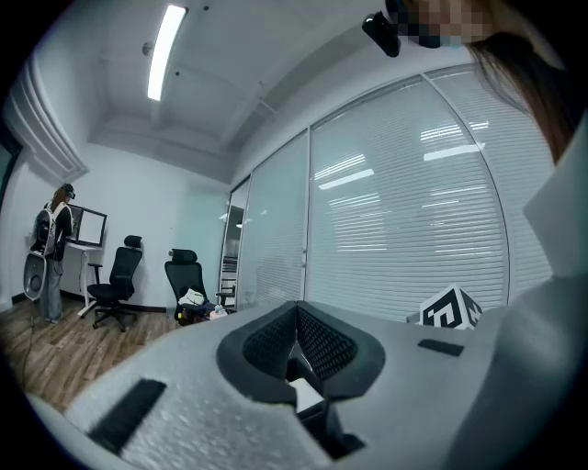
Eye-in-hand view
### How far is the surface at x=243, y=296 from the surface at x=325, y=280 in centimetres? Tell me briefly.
About 111.1 centimetres apart.

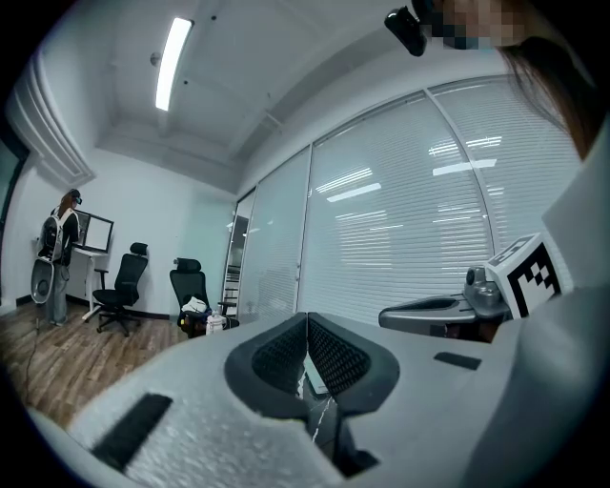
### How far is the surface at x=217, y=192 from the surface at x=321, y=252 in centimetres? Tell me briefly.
About 256.4 centimetres apart.

